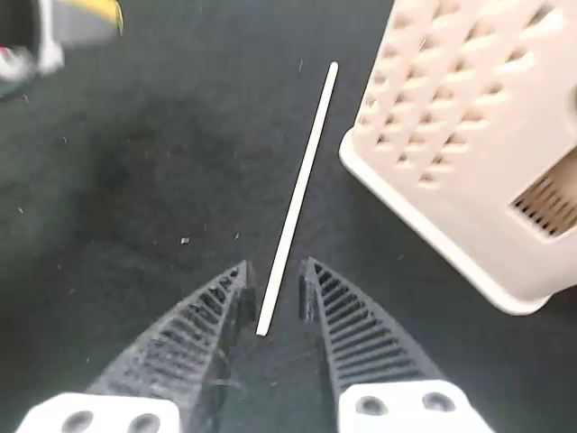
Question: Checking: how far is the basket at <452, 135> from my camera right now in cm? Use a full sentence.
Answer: The depth at the basket at <452, 135> is 18.4 centimeters.

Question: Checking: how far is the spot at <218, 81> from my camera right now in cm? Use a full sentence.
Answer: The depth at the spot at <218, 81> is 25.8 centimeters.

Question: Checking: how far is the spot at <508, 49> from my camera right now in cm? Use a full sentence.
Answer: The depth at the spot at <508, 49> is 14.6 centimeters.

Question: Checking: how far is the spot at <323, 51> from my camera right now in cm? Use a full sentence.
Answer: The depth at the spot at <323, 51> is 27.7 centimeters.

